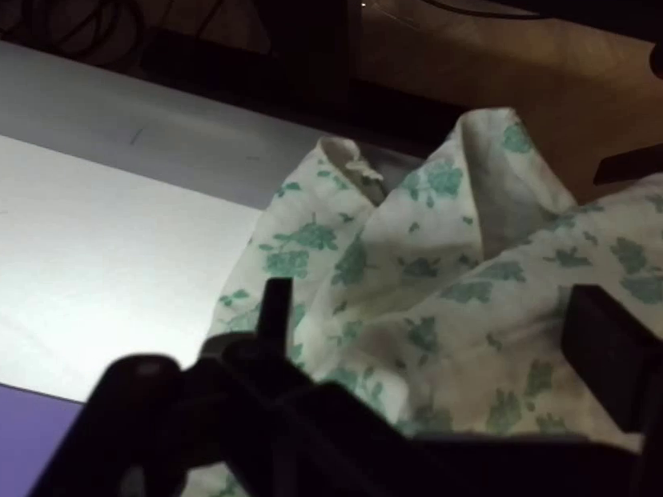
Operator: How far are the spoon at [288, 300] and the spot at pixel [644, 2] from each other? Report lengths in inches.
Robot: can't see any spoon
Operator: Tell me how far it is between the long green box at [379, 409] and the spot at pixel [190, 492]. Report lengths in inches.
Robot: no long green box in view
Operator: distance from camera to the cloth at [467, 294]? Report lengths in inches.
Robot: 6.8 inches
